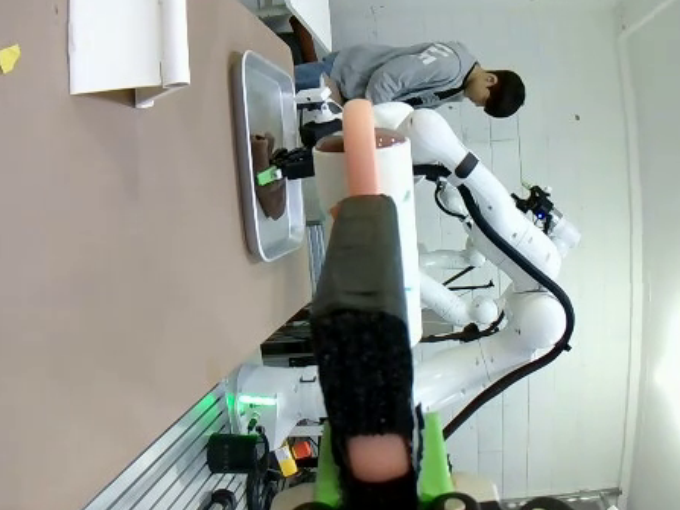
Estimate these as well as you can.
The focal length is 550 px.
The spot at pixel (277, 145) sits 109.3 centimetres from the camera.
The real-world distance between the spot at pixel (277, 145) and the table at (14, 300) is approximately 78.0 centimetres.
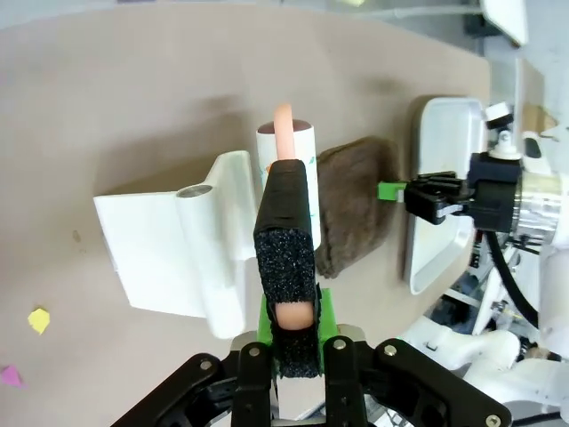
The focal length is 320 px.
The white roll at (210, 258) sits 19.4 centimetres from the camera.
The real-world distance between the spot at pixel (466, 294) and the white roll at (210, 258) is approximately 229.8 centimetres.
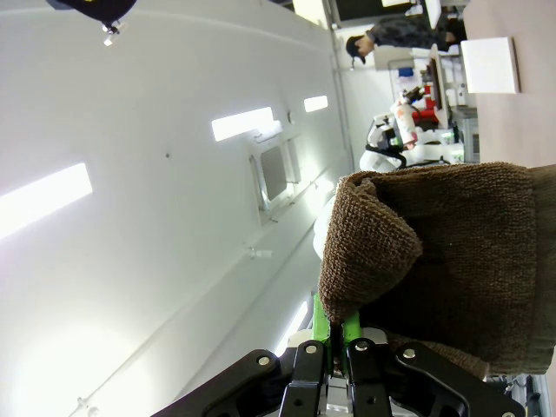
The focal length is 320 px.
The spot at pixel (238, 274) sits 275.4 centimetres from the camera.
The real-world distance between the spot at pixel (346, 157) and the cloth at (443, 251) is approximately 606.2 centimetres.
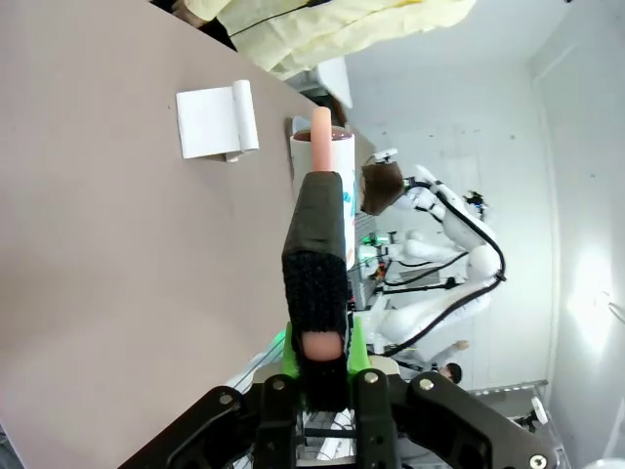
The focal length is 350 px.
The table at (118, 243) sits 35.4 centimetres from the camera.
The real-world distance between the white stand at (217, 120) and the table at (118, 243) is approximately 23.9 centimetres.
